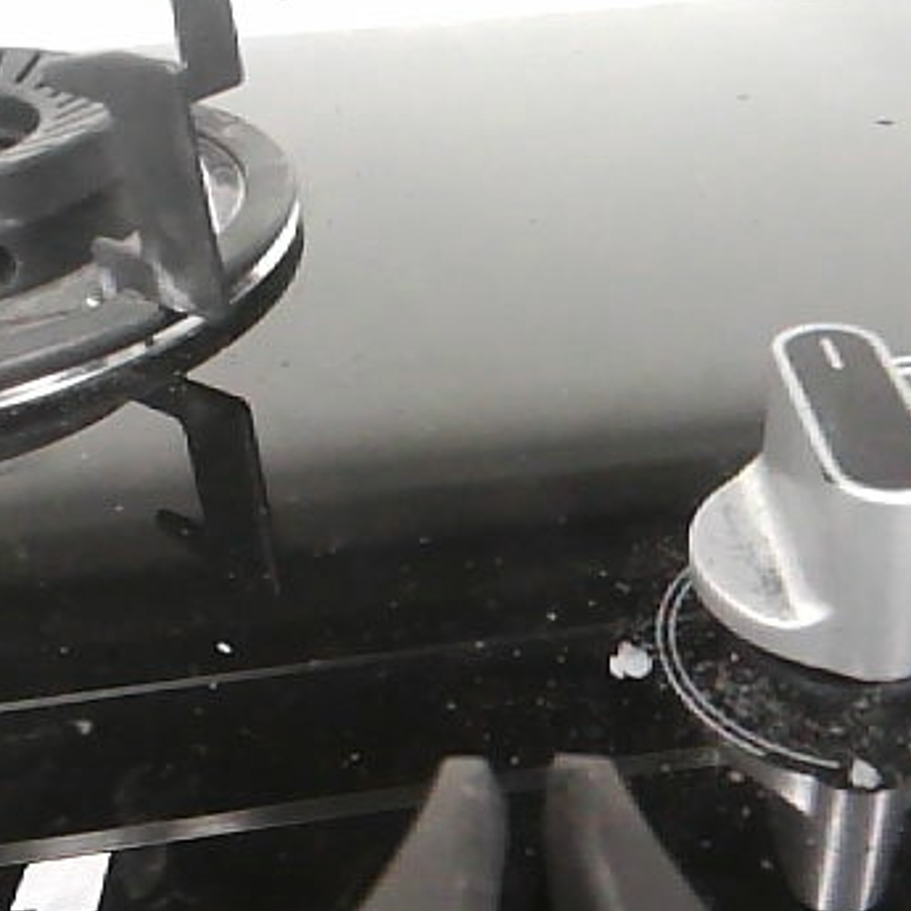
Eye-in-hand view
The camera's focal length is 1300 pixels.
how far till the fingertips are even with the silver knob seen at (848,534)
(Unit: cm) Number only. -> 5.0
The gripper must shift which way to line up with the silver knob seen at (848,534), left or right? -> right
